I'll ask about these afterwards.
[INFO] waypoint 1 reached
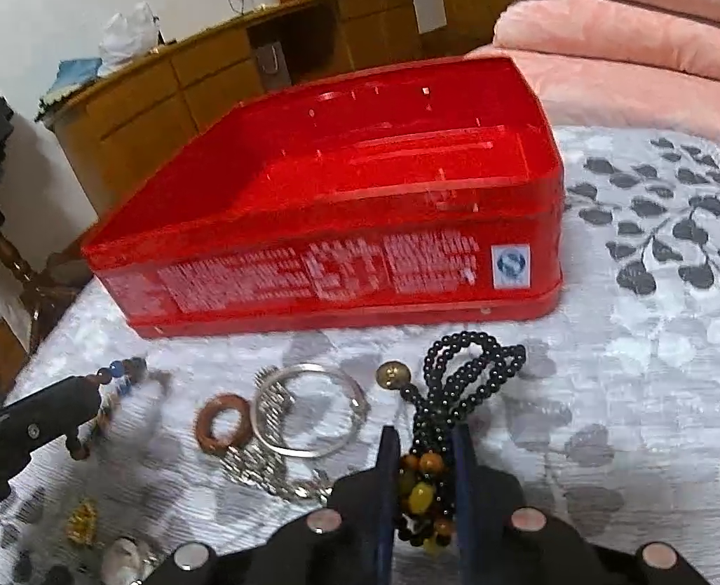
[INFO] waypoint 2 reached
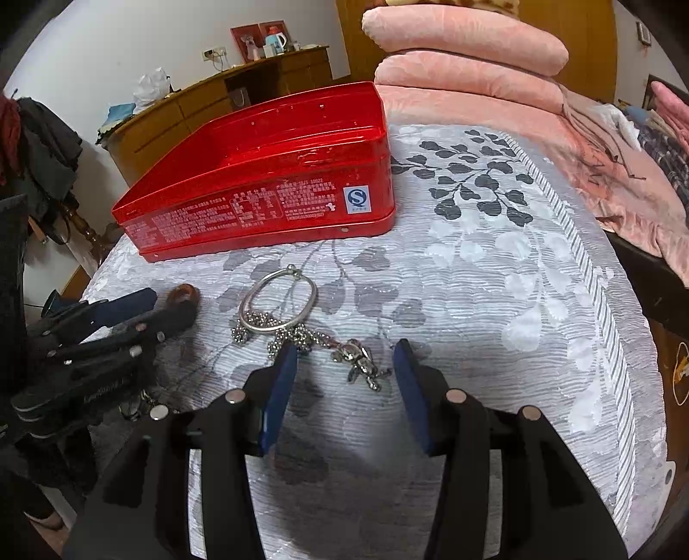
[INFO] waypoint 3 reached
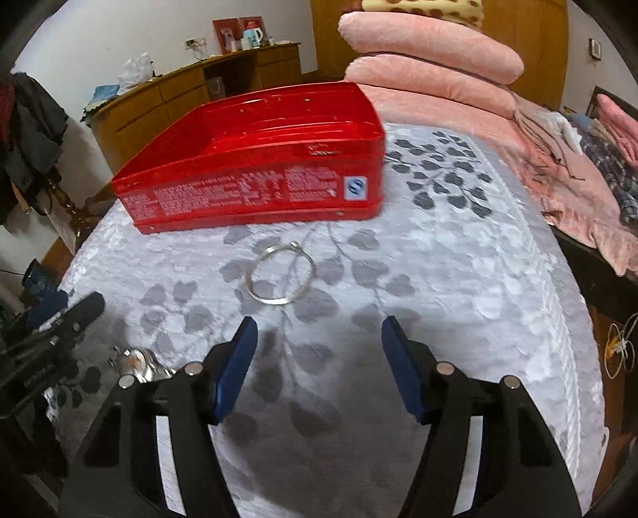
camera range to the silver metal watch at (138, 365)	114 mm.
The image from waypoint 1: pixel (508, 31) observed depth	735 mm.
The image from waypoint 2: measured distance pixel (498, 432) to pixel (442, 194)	183 mm.
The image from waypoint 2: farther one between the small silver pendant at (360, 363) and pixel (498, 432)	The small silver pendant at (360, 363).
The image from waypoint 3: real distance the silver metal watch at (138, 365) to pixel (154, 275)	82 mm.
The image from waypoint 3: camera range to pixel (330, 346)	129 mm.
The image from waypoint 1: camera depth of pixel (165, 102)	1381 mm.
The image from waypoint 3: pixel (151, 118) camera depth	1044 mm.
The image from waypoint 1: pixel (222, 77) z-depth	1533 mm.
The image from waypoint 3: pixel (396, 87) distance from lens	657 mm.
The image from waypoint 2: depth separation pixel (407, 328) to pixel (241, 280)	42 mm.
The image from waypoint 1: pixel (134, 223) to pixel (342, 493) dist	237 mm.
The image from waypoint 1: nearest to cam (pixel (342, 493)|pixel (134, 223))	Pixel (342, 493).
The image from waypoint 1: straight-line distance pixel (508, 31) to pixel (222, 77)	1215 mm.
